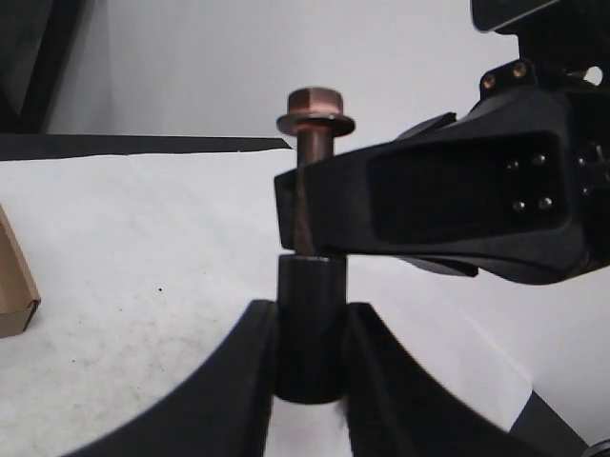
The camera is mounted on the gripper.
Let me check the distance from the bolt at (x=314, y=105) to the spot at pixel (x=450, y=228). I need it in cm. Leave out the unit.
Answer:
4.7
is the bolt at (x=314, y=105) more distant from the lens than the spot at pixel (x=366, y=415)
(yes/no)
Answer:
Yes.
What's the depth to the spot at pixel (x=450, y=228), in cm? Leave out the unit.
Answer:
12.2
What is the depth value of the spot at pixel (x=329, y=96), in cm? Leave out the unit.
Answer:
11.8
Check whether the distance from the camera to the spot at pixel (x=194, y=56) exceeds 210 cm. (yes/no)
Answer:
No.
